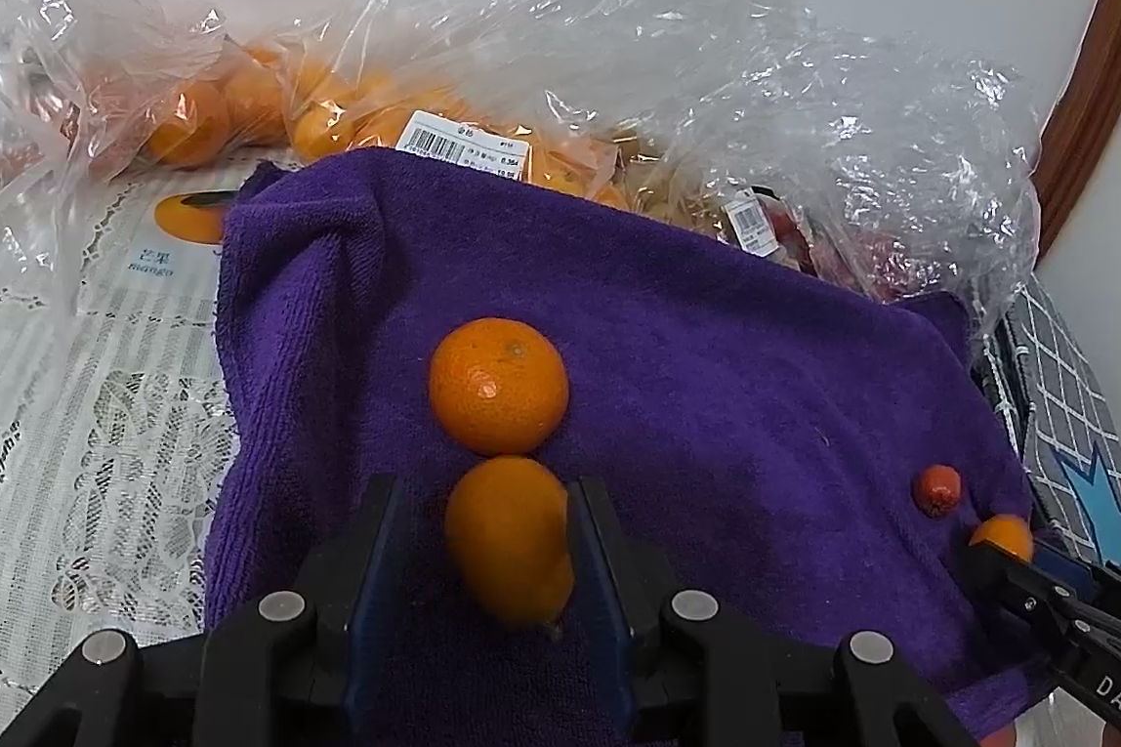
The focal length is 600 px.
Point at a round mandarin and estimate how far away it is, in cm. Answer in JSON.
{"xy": [500, 382], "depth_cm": 15.8}
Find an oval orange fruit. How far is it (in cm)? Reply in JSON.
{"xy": [505, 536], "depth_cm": 12.3}
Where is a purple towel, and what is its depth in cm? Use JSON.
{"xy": [713, 367], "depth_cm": 23.7}
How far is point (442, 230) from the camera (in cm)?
22.3
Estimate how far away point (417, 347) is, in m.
0.195
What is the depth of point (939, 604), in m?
0.168
